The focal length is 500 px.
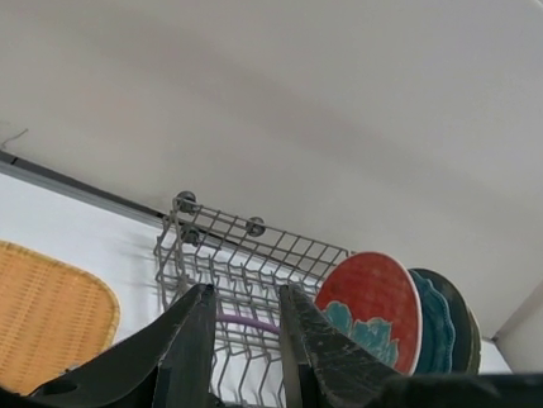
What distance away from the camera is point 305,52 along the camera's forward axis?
724 mm

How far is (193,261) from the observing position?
29.57 inches

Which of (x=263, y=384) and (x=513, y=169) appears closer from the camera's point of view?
(x=263, y=384)

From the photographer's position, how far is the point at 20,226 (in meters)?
0.632

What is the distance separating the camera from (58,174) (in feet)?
2.501

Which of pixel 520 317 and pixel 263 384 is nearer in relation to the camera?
pixel 263 384

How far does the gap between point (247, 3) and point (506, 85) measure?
1.413 ft

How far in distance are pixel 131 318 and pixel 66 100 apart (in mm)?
330

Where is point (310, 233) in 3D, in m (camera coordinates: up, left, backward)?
(-0.054, -0.070, -0.889)

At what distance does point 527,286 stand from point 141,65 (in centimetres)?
88.5

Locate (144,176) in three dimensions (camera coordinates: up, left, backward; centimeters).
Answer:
(4.2, 20.1, -78.7)

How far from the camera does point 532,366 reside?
1.013 meters

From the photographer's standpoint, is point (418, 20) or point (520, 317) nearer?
point (418, 20)

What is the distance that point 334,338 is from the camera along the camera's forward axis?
9.7 cm

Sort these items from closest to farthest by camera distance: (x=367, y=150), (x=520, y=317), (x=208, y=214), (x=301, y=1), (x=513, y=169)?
1. (x=301, y=1)
2. (x=208, y=214)
3. (x=367, y=150)
4. (x=513, y=169)
5. (x=520, y=317)

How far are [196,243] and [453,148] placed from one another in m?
0.456

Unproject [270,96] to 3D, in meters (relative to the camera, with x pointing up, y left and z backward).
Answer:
(0.158, 0.002, -0.750)

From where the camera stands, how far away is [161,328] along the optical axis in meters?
0.103

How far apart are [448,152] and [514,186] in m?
0.163

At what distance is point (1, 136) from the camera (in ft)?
2.363

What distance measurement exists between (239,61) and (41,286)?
40.2 centimetres

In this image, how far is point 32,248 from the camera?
61.0 centimetres

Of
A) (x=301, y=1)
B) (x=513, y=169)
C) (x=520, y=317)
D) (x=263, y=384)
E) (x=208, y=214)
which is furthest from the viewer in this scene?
(x=520, y=317)
